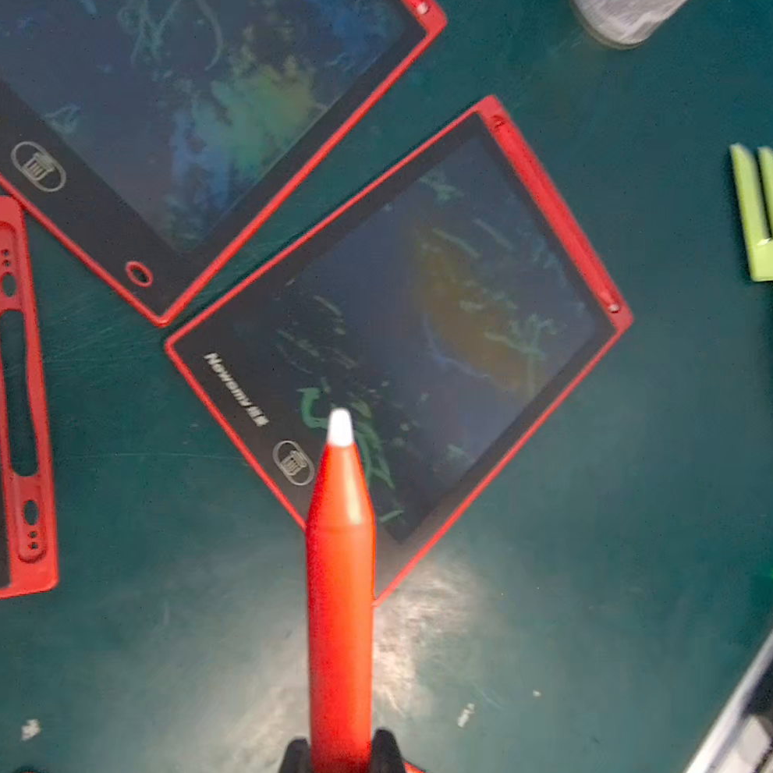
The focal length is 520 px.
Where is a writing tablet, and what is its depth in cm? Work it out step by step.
Pixel: (436, 314)
Endpoints: (326, 219), (508, 459)
Size in the image = sqrt((508 - 326)**2 + (459 - 219)**2) = 301 px
True size ~ 14.2 cm
Depth = focal length * true size / size in the image = 520 * 14.2 / 301 = 24.5 cm
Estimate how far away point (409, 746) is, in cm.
24.2
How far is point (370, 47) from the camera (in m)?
0.26
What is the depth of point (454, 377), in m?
0.26
